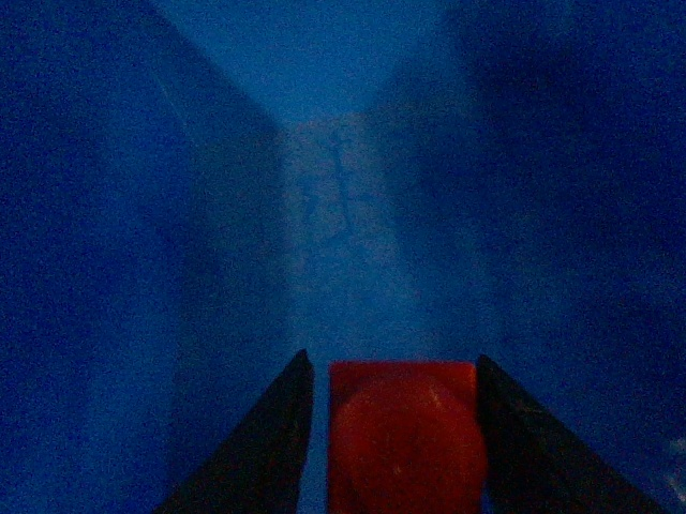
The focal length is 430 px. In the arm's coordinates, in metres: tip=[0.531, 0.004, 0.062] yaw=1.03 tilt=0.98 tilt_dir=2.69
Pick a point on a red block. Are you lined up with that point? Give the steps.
Red block: at (402, 439)
Spot straight below the gripper: (387, 363)
Offset right in the picture ≈ 0.004 m
Offset up in the picture ≈ -0.018 m
Picture right, in the arm's axes = (cos(yaw), sin(yaw)) = (cos(1.03), sin(1.03)) = (0.515, 0.857)
Picture up, in the arm's axes = (-sin(yaw), cos(yaw)) = (-0.857, 0.515)
Move = offset right × picture right + offset up × picture up = 0.004 × (0.515, 0.857) + (-0.018) × (-0.857, 0.515) = (0.017, -0.006) m
Goal = tip + move = (0.531, 0.004) + (0.017, -0.006) = (0.548, -0.002) m
Distance to move = √(0.017² + (-0.006)²) = 0.018 m
Lined up (within 0.02 m)? 0.018 < 0.02, so yes
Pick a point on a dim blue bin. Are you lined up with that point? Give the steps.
Dim blue bin: at (130, 269)
Spot straight below the gripper: (387, 363)
Offset right in the picture ≈ -0.151 m
Offset up in the picture ≈ 0.080 m
Picture right, in the arm's axes = (cos(yaw), sin(yaw)) = (cos(1.03), sin(1.03)) = (0.515, 0.857)
Picture up, in the arm's axes = (-sin(yaw), cos(yaw)) = (-0.857, 0.515)
Move = offset right × picture right + offset up × picture up = -0.151 × (0.515, 0.857) + 0.080 × (-0.857, 0.515) = (-0.146, -0.088) m
Goal = tip + move = (0.531, 0.004) + (-0.146, -0.088) = (0.385, -0.084) m
Distance to move = √((-0.146)² + (-0.088)²) = 0.170 m
Lined up (within 0.02 m)? 0.170 ≥ 0.02, so no
